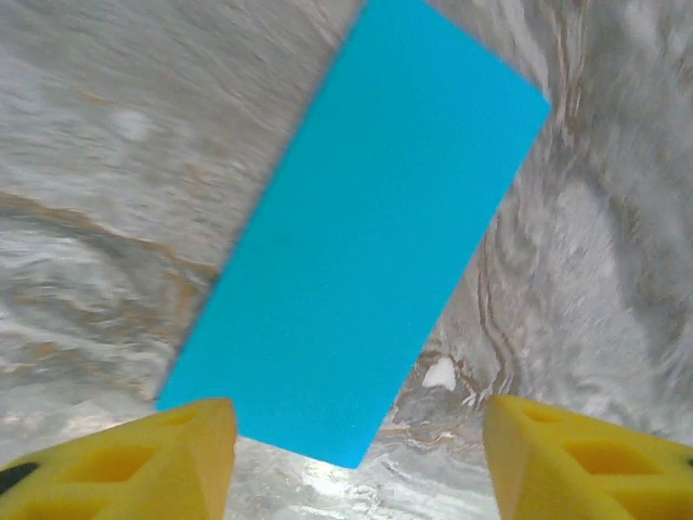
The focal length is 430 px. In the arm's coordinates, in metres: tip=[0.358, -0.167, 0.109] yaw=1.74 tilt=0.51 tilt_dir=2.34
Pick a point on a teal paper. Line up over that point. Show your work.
Teal paper: at (419, 129)
Where the gripper would land: (264, 311)
Error right in the image ~ 0.071 m
Error up in the image ~ 0.076 m
Image right, in the arm's axes = (cos(yaw), sin(yaw)) = (cos(1.74), sin(1.74)) = (-0.168, 0.986)
Image up, in the arm's axes = (-sin(yaw), cos(yaw)) = (-0.986, -0.168)
Move = error right * image right + error up * image up = 0.071 * (-0.168, 0.986) + 0.076 * (-0.986, -0.168) = (-0.087, 0.057) m
New position = tip + move = (0.358, -0.167) + (-0.087, 0.057) = (0.271, -0.110) m
Distance to move = sqrt((-0.087)**2 + 0.057**2) = 0.104 m
Lined up already (within 0.02 m)? 0.104 >= 0.02, so no
